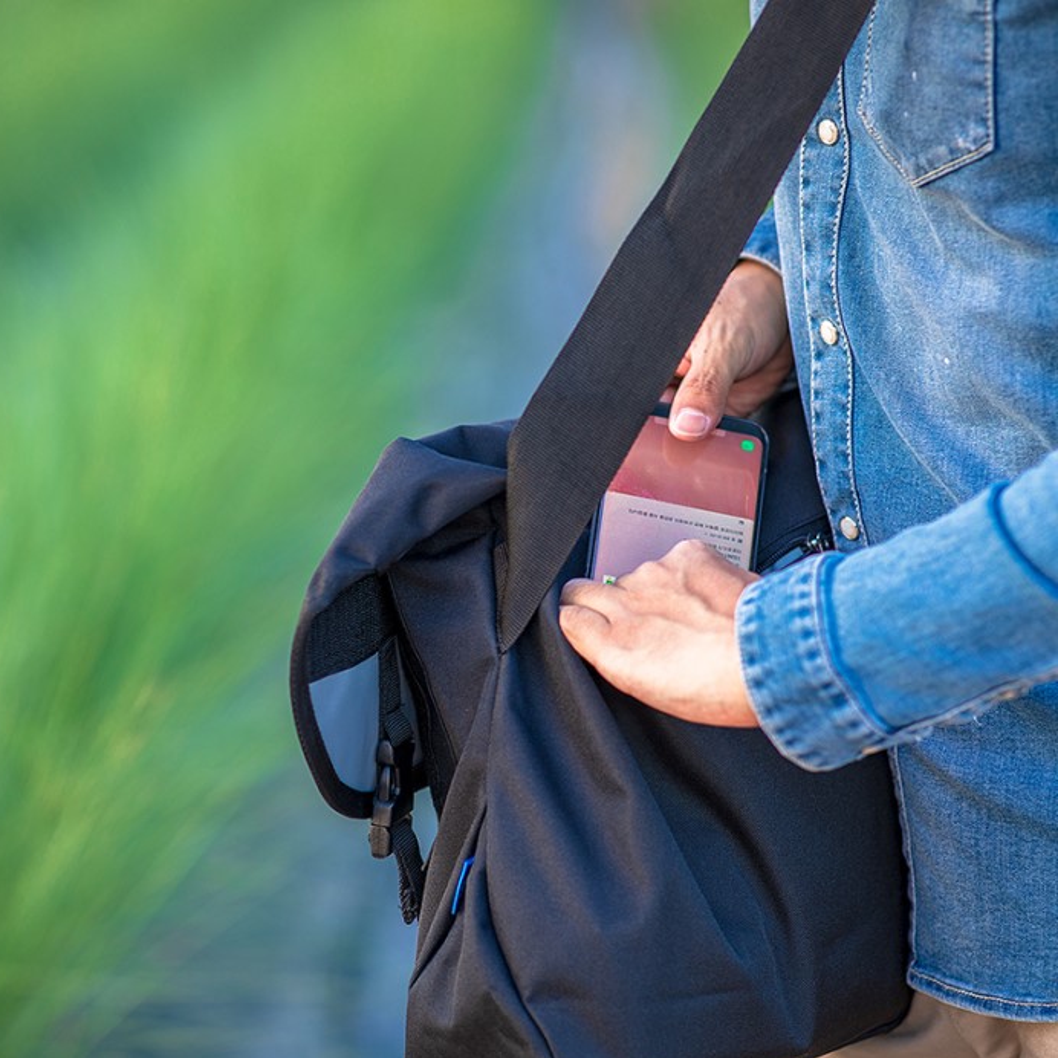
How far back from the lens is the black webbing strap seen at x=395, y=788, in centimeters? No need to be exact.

Somewhere near 98 centimeters.

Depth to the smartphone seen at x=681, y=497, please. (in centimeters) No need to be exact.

The camera is 97 centimeters from the smartphone seen at x=681, y=497.

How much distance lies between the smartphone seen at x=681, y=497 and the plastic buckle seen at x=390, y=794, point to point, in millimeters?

About 187 millimeters.

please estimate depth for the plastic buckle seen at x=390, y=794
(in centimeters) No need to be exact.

It's 98 centimeters away.

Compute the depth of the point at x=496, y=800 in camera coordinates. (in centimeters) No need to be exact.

It's about 90 centimeters away.

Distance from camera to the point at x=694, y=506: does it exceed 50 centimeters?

yes

